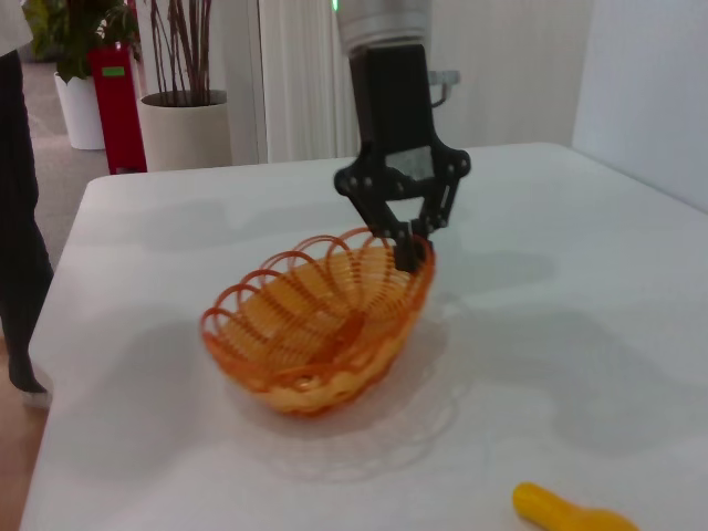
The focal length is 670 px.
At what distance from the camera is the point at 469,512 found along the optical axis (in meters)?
0.30

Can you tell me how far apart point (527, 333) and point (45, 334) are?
326mm

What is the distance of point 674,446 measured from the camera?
34.5cm

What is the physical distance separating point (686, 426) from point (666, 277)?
0.20 m

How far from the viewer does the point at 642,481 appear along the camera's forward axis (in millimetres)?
322

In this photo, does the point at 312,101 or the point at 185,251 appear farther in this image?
the point at 312,101

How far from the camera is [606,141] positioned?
823mm

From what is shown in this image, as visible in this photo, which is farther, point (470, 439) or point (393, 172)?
point (393, 172)

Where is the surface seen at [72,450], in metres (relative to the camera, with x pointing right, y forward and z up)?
(-0.149, 0.350, -0.095)

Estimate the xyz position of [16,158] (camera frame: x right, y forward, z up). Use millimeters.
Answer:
(-659, 1292, 207)

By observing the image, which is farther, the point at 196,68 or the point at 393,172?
the point at 196,68

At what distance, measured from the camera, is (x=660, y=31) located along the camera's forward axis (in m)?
0.71

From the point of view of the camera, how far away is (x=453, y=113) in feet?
4.87

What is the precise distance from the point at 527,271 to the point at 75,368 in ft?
1.11

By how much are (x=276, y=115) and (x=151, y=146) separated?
1.04 m

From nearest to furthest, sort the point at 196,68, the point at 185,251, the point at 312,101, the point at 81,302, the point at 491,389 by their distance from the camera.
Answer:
1. the point at 491,389
2. the point at 81,302
3. the point at 185,251
4. the point at 312,101
5. the point at 196,68

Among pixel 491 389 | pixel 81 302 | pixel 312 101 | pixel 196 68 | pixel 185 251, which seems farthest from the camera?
pixel 196 68

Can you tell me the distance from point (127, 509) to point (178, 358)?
5.12 inches

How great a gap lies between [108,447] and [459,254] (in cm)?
32.7

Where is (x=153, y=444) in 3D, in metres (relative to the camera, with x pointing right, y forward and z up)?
(-0.108, 0.352, -0.093)

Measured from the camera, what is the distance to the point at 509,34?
1.16 metres

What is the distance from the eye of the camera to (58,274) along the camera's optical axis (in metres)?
0.55

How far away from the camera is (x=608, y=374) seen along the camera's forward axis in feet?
1.33
